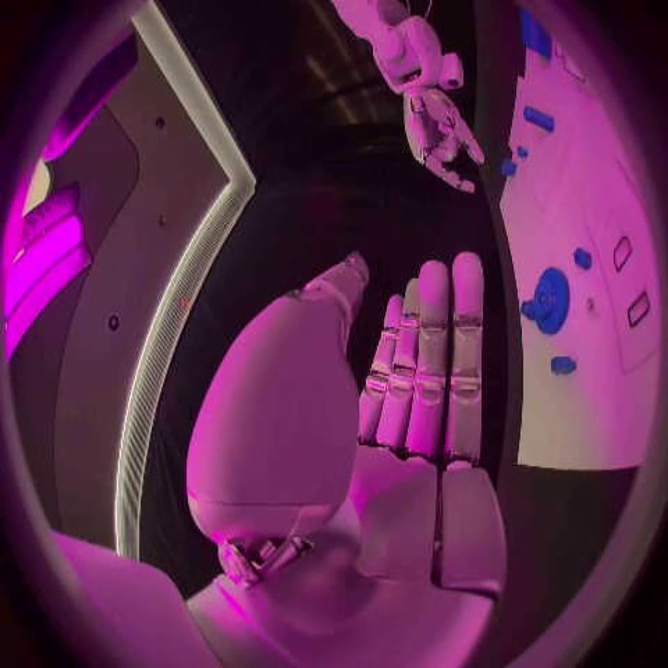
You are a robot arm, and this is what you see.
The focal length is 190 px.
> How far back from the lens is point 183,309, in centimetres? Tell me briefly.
Point 183,309 lies at roughly 108.8 centimetres from the camera.
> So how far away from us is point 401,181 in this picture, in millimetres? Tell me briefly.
The distance between the lens and point 401,181 is 879 millimetres.
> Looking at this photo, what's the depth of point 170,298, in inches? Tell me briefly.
Looking through the camera, point 170,298 is about 39.9 inches away.
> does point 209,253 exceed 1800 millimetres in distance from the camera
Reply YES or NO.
NO.
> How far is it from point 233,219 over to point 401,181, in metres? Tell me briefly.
The distance from point 233,219 to point 401,181 is 1.305 metres.
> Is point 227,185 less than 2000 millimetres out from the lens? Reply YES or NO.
YES.
